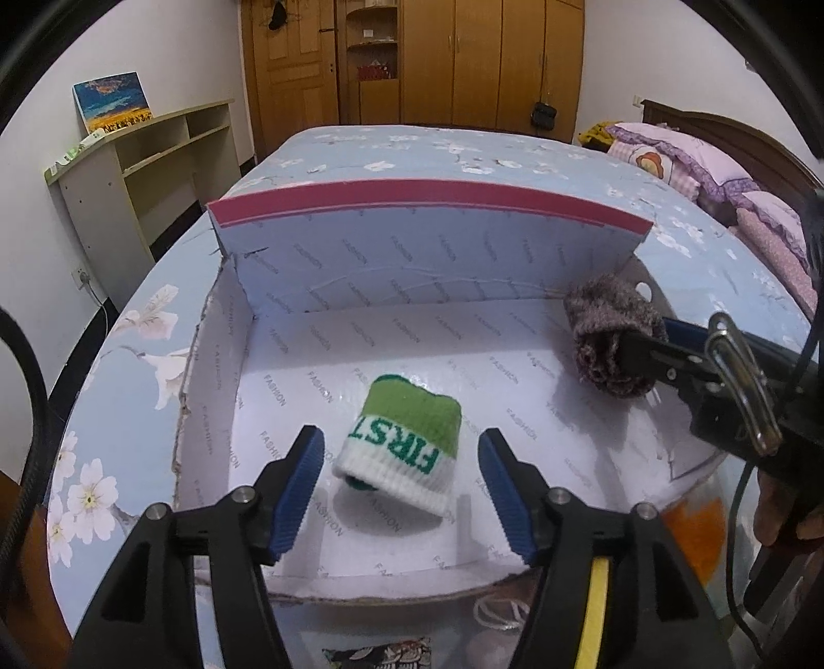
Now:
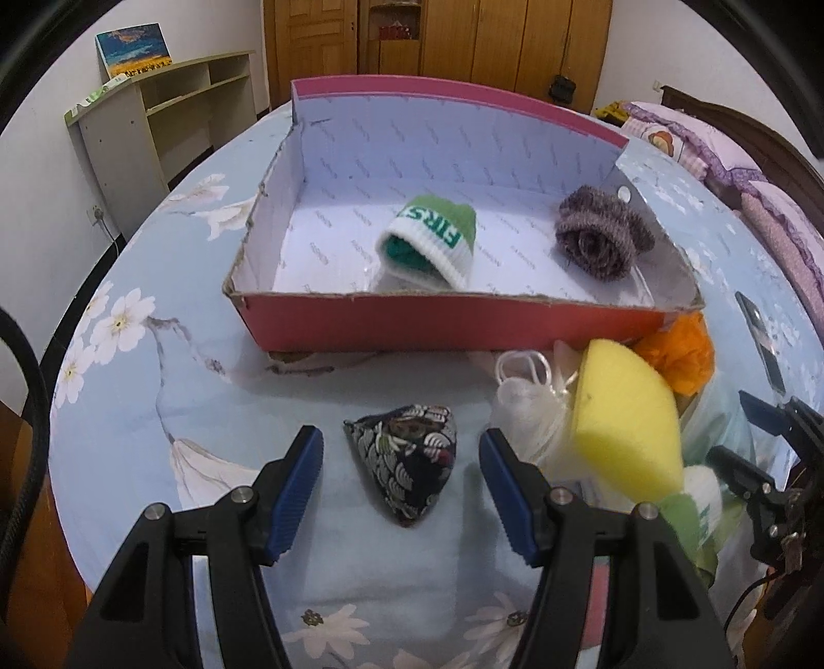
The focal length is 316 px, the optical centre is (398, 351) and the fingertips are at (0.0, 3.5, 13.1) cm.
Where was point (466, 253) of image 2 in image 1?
[447, 467]
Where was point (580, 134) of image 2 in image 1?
[595, 225]
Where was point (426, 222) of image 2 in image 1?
[392, 448]
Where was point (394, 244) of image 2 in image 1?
[354, 484]
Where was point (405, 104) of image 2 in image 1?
[360, 218]
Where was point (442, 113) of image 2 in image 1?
[413, 223]
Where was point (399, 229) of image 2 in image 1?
[356, 468]
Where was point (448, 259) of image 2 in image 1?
[423, 487]
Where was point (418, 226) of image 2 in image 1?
[382, 456]
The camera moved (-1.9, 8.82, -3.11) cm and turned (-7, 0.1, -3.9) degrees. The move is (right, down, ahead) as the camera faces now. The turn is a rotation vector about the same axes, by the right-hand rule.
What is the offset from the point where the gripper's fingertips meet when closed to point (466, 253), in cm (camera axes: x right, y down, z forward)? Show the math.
Match in image 1: (447, 467)
Lens distortion: small
Without the rotation = (447, 467) rotated by (7, -0.1, 3.9) degrees = (438, 428)
Shift in y = 428 - 253 = 175 px
Pixels from centre = 428 - 351 = 77 px
Depth = (focal length * move down - pixels from centre * move ahead) / shift = (316 * 8.82 - 77 * (-3.11)) / 175 = (2787.12 - (-239.47)) / 175 = 3026.59 / 175 = 17.3 cm
Right of the camera: about 3.9 cm
Down from the camera: about -5.7 cm
Offset = (right, down, depth) - fingertips = (3.9, -5.7, 17.3) - (0.0, 3.5, 13.1) = (3.9, -9.2, 4.2) cm
Between the fingers? no
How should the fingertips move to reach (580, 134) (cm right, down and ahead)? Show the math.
Match in image 1: (595, 225)
Lens distortion: too large to triangulate
Depth by eye: about 17.9 cm
Right of the camera: about 14.9 cm
Down from the camera: about -17.8 cm
Offset = (right, down, depth) - fingertips = (14.9, -17.8, 17.9) - (0.0, 3.5, 13.1) = (14.9, -21.3, 4.8) cm
Between the fingers? no
